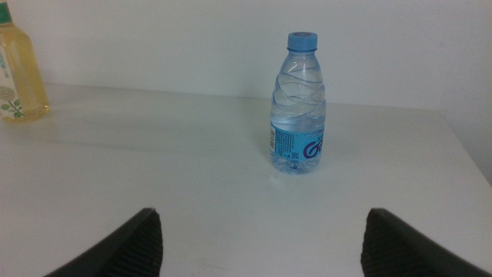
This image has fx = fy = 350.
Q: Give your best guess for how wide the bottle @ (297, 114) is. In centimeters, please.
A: I'd put it at 6.1 cm.
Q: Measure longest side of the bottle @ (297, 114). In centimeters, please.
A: It measures roughly 16.5 cm.
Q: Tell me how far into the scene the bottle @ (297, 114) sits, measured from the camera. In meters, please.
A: Maybe 0.388 m.
